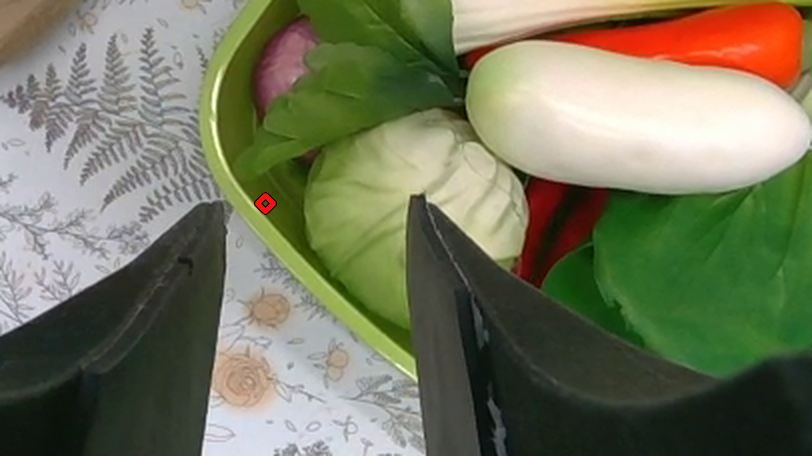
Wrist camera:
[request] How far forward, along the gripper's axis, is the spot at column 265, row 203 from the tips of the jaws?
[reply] Around 117 mm to go.
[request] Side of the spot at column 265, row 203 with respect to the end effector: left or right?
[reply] I'm going with left.
